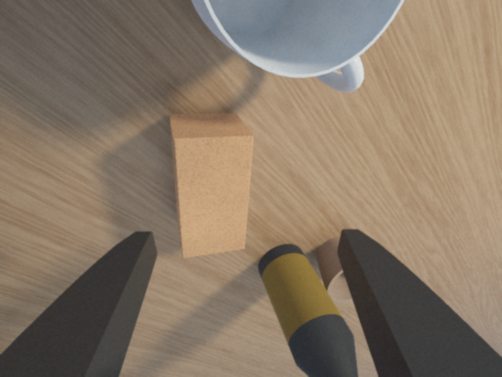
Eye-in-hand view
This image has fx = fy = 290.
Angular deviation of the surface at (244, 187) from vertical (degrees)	89°
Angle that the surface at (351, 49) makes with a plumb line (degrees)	0°
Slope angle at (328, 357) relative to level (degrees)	64°
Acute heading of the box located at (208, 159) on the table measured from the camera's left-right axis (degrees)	86°
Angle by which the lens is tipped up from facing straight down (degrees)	36°
